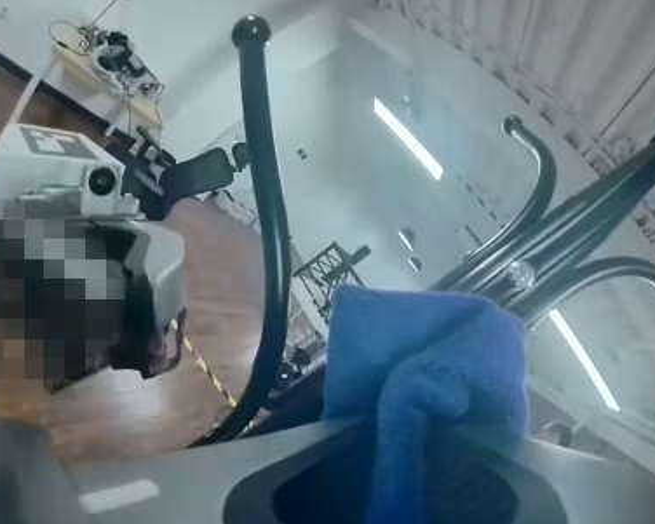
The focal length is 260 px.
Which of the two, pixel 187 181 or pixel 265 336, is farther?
pixel 187 181

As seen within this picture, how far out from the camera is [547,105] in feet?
4.056

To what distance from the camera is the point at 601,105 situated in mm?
838

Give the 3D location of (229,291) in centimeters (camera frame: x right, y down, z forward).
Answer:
(-108.2, 30.8, 293.3)

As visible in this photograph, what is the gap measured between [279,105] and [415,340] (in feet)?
12.228

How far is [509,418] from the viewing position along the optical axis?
74 mm

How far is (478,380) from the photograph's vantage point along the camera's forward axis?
8.0cm

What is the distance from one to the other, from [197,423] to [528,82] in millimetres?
3136

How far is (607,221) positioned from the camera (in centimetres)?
8.5

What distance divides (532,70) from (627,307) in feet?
5.701

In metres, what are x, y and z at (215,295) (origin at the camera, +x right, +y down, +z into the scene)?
(-1.135, 0.313, 2.677)

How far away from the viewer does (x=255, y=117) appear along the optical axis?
0.126 meters

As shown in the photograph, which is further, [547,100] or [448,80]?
[448,80]

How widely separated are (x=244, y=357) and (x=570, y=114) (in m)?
3.169

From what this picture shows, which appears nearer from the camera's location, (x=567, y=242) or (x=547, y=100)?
(x=567, y=242)

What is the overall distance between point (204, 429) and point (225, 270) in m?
1.932

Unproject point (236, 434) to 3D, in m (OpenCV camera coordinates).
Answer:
(-0.064, 0.106, 0.151)

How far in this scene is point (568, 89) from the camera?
1004mm

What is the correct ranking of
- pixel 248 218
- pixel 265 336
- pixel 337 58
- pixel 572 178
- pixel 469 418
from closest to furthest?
1. pixel 469 418
2. pixel 265 336
3. pixel 572 178
4. pixel 337 58
5. pixel 248 218

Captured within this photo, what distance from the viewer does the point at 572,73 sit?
3.009 feet

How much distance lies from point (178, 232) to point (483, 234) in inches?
144.47

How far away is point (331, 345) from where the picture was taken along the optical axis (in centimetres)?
11.0

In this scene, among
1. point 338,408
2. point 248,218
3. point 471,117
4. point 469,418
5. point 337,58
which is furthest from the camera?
point 248,218
